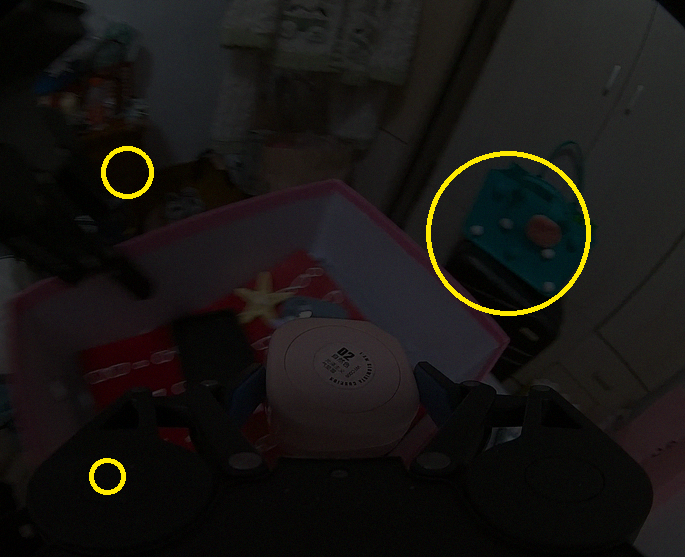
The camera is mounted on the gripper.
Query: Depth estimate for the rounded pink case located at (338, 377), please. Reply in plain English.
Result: The rounded pink case located at (338, 377) lies at roughly 12.9 cm from the camera.
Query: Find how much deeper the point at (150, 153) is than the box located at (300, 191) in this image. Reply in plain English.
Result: The depth of the point at (150, 153) exceeds that of the box located at (300, 191) by 94.6 cm.
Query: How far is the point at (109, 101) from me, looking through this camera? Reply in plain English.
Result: The estimated depth of the point at (109, 101) from the camera is 70.4 cm.
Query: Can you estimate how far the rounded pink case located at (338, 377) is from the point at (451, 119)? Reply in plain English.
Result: The straight-line distance between the point at (451, 119) and the rounded pink case located at (338, 377) is 93.9 cm.
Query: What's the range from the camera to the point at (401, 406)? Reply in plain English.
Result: From where the picture was taken, the point at (401, 406) is about 12.2 cm away.
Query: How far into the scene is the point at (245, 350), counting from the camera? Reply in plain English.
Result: Measured from the camera, the point at (245, 350) is 25.6 cm away.
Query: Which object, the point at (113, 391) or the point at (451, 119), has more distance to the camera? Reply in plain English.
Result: Between the point at (113, 391) and the point at (451, 119), the object deeper in the scene is the point at (451, 119).
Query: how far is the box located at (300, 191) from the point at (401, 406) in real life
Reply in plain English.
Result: The direct distance between the point at (401, 406) and the box located at (300, 191) works out to 20.4 cm.
